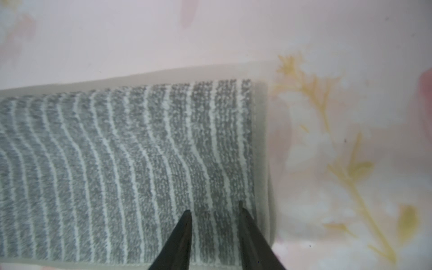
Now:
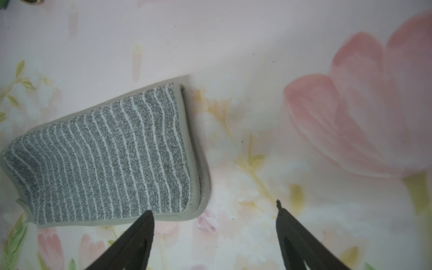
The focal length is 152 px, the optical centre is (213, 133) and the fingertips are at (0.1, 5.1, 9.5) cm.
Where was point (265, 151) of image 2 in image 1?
[376, 157]
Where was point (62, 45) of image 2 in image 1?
out of view
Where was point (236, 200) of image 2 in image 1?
[319, 221]
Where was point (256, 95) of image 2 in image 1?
[378, 79]
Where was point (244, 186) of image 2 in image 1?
[336, 203]
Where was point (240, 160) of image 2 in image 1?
[336, 167]
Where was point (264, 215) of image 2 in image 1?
[357, 243]
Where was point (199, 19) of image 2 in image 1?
out of view
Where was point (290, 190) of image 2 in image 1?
[400, 212]
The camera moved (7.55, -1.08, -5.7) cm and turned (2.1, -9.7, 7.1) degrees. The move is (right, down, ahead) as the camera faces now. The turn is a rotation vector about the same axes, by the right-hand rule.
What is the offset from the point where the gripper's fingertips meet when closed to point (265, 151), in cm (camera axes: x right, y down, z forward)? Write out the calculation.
Match in image 1: (376, 157)
Lens distortion: small
With the camera's turn undone = (376, 157) rotated by (-2.1, 9.7, -7.1) degrees = (448, 142)
Disparity in x = 448 - 265 = 183 px
Pixels from centre = 448 - 213 = 235 px
Depth = (focal length * move right - pixels from centre * move ahead) / disparity = (152 * 7.55 - 235 * (-5.7)) / 183 = (1147.6 - (-1339.5)) / 183 = 2487.1 / 183 = 13.6 cm
Right of the camera = (x - centre x) * depth / focal length = (265 - 213) * 13.6 / 152 = 4.7 cm
Down from the camera = (y - centre y) * depth / focal length = (151 - 133) * 13.6 / 152 = 1.6 cm
Offset = (right, down, depth) - fingertips = (4.7, 1.6, 13.6) - (0.1, 5.1, 9.5) = (4.6, -3.5, 4.1) cm
Between the fingers? no
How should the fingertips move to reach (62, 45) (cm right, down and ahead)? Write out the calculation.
Match in image 1: out of view, so can't triangulate
Depth: about 19.3 cm
Right of the camera: about -19.4 cm
Down from the camera: about -10.5 cm
Offset = (right, down, depth) - fingertips = (-19.4, -10.5, 19.3) - (0.1, 5.1, 9.5) = (-19.5, -15.6, 9.8) cm
Between the fingers? no
